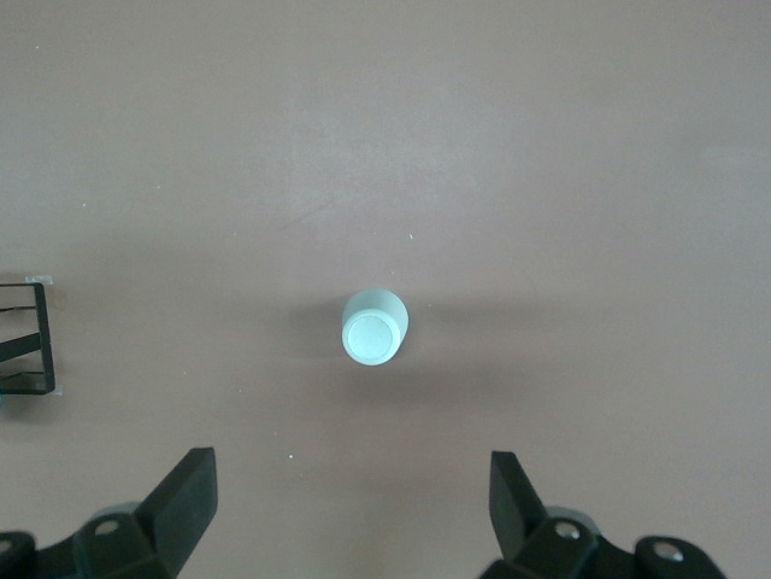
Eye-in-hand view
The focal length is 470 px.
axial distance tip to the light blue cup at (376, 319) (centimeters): 29
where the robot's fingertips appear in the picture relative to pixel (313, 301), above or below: below
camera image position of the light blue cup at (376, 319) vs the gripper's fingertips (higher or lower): higher
